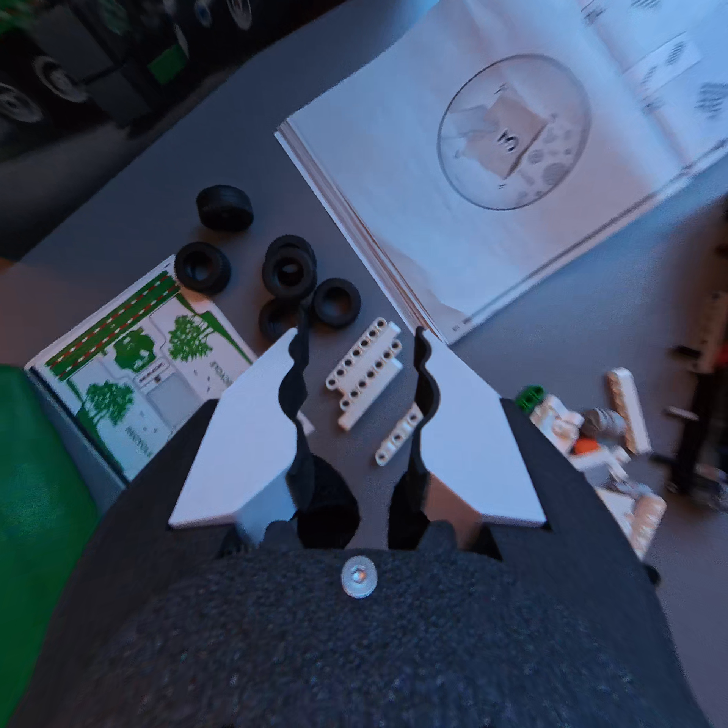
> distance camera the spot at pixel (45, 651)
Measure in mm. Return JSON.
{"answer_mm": 45}
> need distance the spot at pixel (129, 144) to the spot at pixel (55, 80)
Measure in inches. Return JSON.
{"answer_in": 1.7}
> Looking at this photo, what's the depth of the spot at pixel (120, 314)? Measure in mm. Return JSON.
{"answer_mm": 195}
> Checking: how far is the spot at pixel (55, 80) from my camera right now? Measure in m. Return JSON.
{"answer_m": 0.141}
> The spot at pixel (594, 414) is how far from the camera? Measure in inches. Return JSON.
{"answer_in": 7.5}
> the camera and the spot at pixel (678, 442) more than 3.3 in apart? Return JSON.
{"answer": true}
